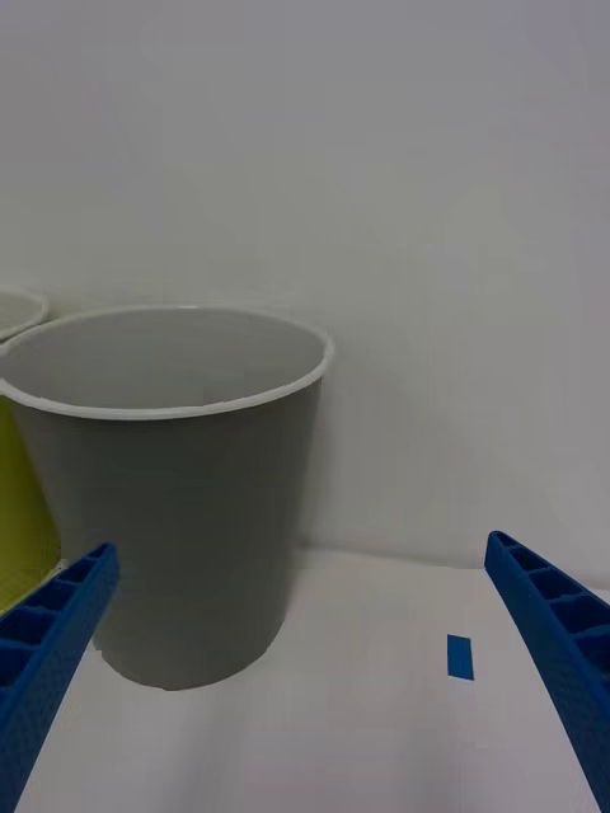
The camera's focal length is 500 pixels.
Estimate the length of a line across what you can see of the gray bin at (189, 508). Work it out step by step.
True size: about 28.6 cm
Edge pixels: (167, 308), (167, 689)
Size in pixels = 689 - 308 = 381 px
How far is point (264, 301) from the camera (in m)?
0.405
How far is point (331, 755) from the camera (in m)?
0.315
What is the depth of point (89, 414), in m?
0.232
